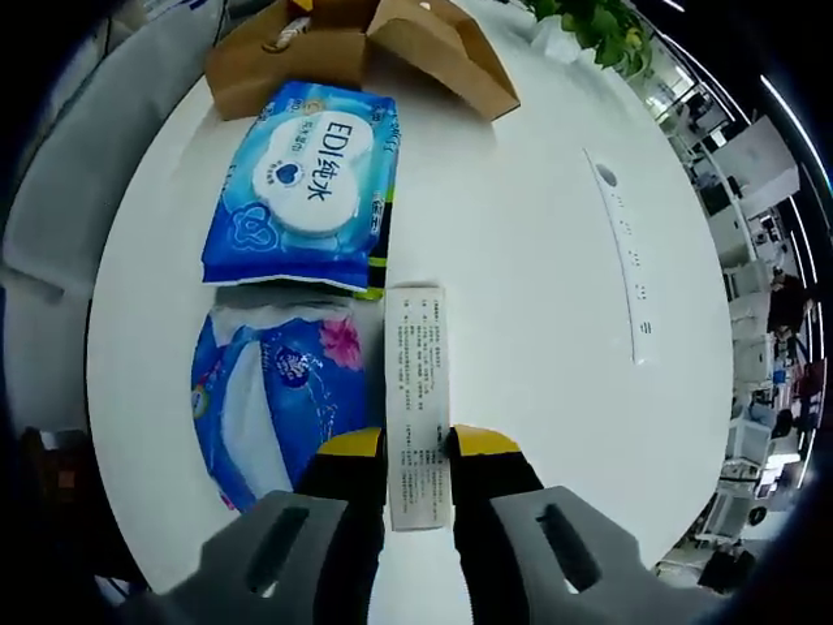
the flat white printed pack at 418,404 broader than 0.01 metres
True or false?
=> true
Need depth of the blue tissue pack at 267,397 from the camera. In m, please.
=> 0.105 metres
